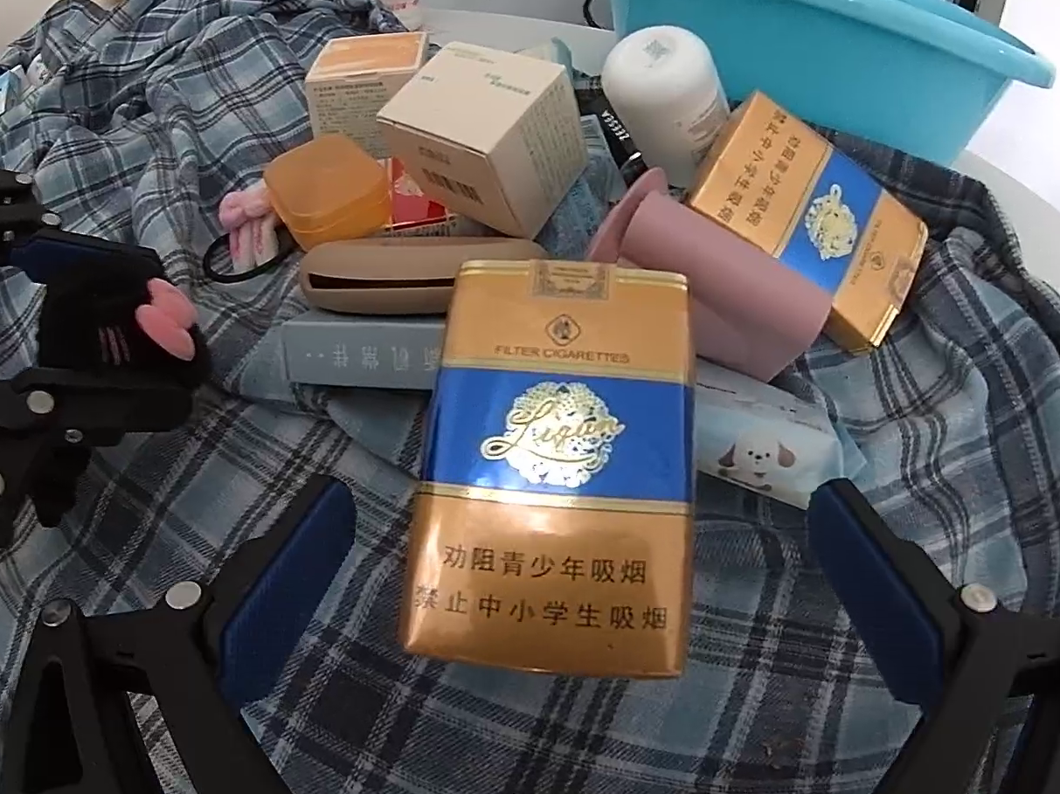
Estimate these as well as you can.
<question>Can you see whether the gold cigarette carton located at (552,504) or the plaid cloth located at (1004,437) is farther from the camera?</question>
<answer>plaid cloth</answer>
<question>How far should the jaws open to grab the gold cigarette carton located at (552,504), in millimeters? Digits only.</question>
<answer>52</answer>
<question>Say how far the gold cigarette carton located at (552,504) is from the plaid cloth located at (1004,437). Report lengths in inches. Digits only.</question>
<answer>6.3</answer>
